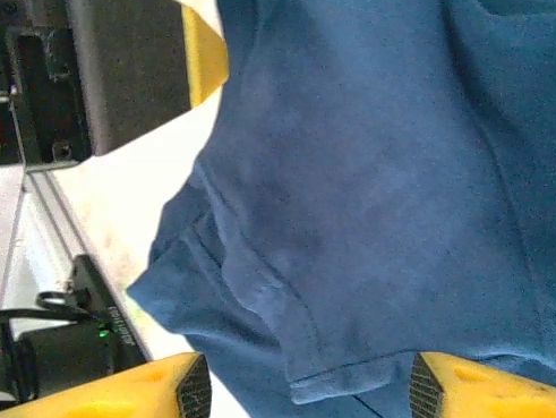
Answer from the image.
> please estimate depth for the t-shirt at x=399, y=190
About 16.9 cm
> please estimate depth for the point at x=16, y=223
About 60.1 cm
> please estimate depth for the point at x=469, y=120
About 13.6 cm
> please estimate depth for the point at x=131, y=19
About 14.2 cm
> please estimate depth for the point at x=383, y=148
About 17.2 cm
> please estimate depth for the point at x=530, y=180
About 12.6 cm
